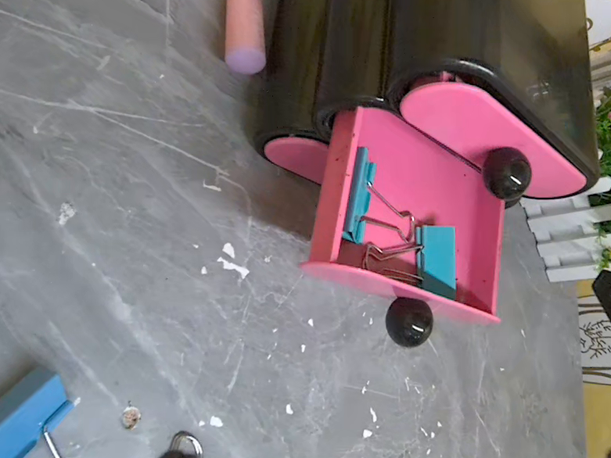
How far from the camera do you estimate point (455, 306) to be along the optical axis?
340 millimetres

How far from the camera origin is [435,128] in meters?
0.287

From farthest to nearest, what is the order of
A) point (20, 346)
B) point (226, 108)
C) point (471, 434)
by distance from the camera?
1. point (471, 434)
2. point (226, 108)
3. point (20, 346)

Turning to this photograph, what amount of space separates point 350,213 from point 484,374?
310mm

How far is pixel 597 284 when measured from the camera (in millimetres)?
329

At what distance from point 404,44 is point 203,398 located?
0.220 meters

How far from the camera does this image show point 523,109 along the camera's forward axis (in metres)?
0.267

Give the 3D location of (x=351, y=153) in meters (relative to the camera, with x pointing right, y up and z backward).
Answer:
(0.028, 0.040, -0.290)

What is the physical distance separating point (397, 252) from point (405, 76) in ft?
0.405

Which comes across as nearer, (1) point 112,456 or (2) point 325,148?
(1) point 112,456

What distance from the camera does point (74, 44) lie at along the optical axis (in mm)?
303

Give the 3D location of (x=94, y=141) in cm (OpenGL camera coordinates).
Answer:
(-11.0, 4.6, -30.3)

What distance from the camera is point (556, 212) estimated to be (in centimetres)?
62.2

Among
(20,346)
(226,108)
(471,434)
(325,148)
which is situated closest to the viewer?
(20,346)

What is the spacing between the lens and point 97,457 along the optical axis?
287 mm

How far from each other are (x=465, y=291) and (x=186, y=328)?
0.194 meters

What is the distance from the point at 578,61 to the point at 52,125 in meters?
0.327

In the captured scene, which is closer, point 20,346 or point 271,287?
point 20,346

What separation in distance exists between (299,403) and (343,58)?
217 mm

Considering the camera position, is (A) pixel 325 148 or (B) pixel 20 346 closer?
(B) pixel 20 346

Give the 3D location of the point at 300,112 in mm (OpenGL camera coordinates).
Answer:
(-1, 69, -327)

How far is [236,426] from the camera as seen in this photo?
0.337m

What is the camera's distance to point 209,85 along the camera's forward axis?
35.6cm
